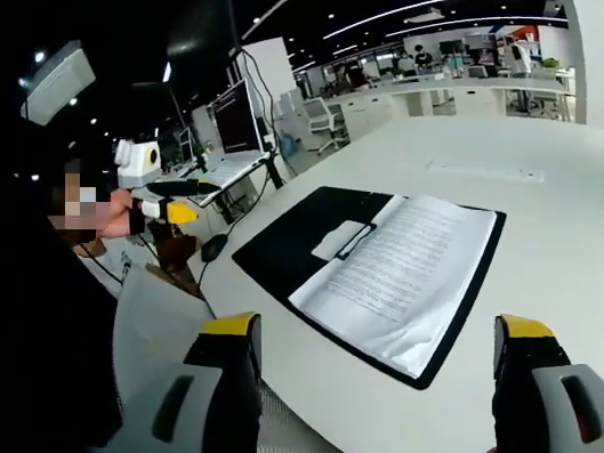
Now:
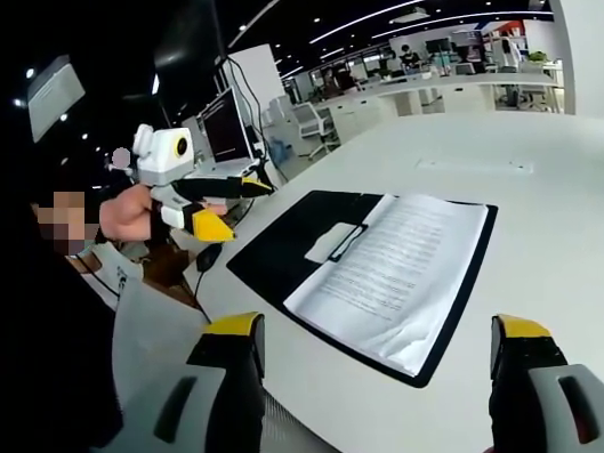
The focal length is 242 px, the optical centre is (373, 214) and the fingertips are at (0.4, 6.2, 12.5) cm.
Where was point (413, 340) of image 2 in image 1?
[417, 343]
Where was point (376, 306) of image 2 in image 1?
[381, 306]
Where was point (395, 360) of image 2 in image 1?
[398, 361]
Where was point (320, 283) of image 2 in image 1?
[326, 280]
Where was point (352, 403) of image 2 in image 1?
[352, 403]
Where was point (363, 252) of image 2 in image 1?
[371, 252]
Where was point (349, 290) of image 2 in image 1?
[356, 289]
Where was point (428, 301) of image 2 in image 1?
[432, 305]
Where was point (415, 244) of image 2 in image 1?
[423, 247]
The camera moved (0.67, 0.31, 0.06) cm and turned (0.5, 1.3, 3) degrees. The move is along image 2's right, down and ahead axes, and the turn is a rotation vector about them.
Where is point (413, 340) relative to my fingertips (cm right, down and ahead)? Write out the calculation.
Same point in image 1: (417, 343)
Lens distortion: too large to triangulate
Depth by eye: about 22.6 cm
Right of the camera: about 4.2 cm
Down from the camera: about 13.2 cm
Offset = (right, down, depth) - fingertips = (4.2, 13.2, 22.6) - (0.4, 6.2, 12.5) = (3.8, 7.0, 10.1) cm
Is that point where the fingertips would close? no
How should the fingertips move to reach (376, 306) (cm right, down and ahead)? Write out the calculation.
Same point in image 1: (381, 306)
Lens distortion: small
Without the rotation = (381, 306) rotated by (-0.5, -1.3, -3) degrees = (380, 308)
Disparity in x = 380 - 376 = 4 px, too small to triangulate
Depth by eye: about 28.0 cm
Right of the camera: about 0.4 cm
Down from the camera: about 11.2 cm
Offset = (right, down, depth) - fingertips = (0.4, 11.2, 28.0) - (0.4, 6.2, 12.5) = (0.0, 5.0, 15.5) cm
Is that point where the fingertips would close? no
